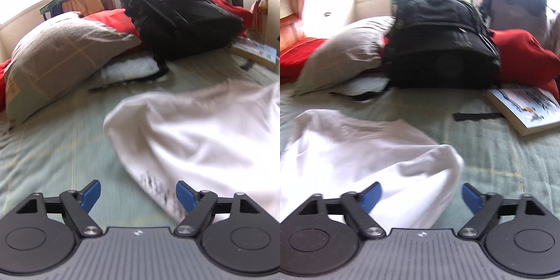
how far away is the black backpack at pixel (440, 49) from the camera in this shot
About 13.0 in
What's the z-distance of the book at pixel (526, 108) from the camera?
About 14.9 in
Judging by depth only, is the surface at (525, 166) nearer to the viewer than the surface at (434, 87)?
Yes
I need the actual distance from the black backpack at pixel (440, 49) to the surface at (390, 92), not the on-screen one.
About 7.9 in
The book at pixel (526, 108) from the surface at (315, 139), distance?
About 22.2 in
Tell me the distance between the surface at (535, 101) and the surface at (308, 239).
About 22.9 in
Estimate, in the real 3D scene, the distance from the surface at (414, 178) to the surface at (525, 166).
About 8.8 in
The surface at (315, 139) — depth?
About 12.8 in
